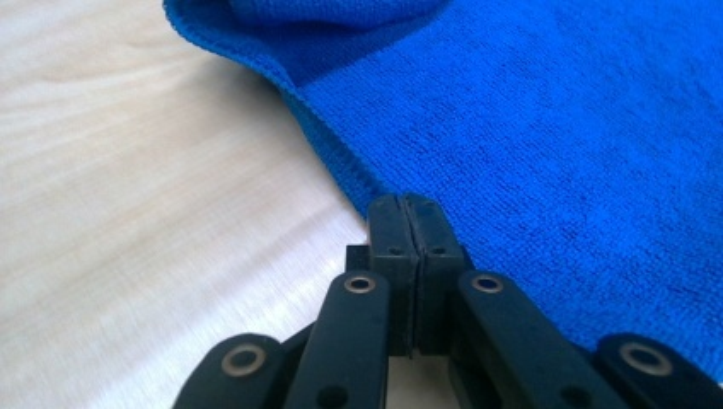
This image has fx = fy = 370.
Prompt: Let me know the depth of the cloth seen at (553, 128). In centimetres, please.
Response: 12.3 centimetres.

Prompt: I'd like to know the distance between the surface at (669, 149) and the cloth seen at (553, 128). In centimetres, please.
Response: Best guess: 4.2 centimetres.

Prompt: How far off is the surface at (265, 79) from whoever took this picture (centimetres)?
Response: 13.7 centimetres, roughly.

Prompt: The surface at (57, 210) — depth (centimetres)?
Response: The surface at (57, 210) sits about 11.2 centimetres away.

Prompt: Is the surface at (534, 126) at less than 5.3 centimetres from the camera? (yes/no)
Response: No

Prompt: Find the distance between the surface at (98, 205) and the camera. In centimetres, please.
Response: Close to 11.3 centimetres.

